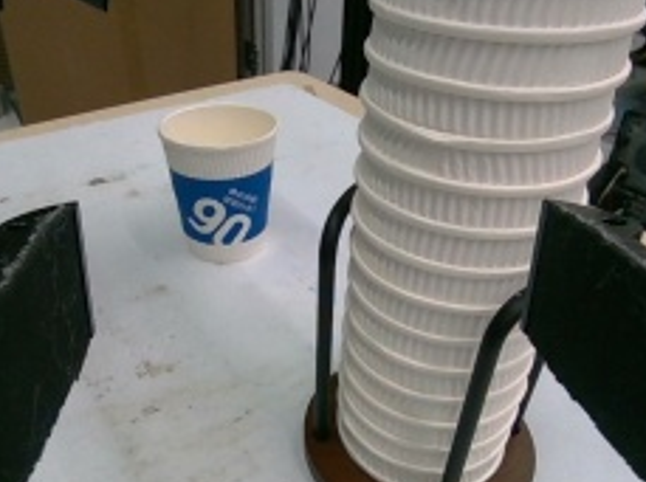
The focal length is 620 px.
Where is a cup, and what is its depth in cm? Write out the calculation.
Location: (232, 198)
Edge pixels: (217, 105), (217, 260)
Apparent size = 260 - 105 = 155 px
Real size: about 10.8 cm
Distance = focal length * real size / apparent size = 620 * 10.8 / 155 = 43.2 cm
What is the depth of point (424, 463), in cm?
24.9
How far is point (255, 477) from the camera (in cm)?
28.5
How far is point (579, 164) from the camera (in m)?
0.181
